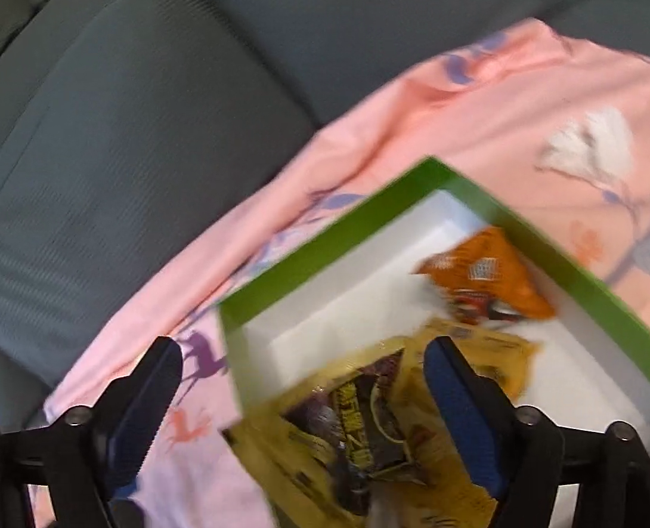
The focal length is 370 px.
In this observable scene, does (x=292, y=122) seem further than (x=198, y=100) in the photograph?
Yes

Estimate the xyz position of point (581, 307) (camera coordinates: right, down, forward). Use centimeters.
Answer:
(14.2, 2.6, 16.6)

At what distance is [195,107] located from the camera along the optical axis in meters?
0.388

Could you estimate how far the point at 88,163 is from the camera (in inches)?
14.53

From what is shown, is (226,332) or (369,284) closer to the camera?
(226,332)

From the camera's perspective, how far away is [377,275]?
297 millimetres

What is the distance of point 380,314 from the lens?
0.275m

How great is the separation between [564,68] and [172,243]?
1.694 feet

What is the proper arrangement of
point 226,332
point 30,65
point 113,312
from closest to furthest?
point 226,332 → point 30,65 → point 113,312

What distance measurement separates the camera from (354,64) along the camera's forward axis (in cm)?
39.7

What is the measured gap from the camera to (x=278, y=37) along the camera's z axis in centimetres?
38.2

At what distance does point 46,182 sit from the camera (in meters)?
0.363

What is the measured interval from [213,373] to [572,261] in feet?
1.021

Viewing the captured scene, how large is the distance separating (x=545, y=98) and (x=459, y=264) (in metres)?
0.247

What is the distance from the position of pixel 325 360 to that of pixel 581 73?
0.396m

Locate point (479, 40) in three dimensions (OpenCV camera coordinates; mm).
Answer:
(198, -273, 368)

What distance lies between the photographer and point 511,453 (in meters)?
0.068

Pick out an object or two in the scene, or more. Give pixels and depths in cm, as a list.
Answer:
- green-rimmed white box (325, 245): 26.8 cm
- pink blanket (516, 114): 31.7 cm
- orange packet (486, 275): 20.1 cm
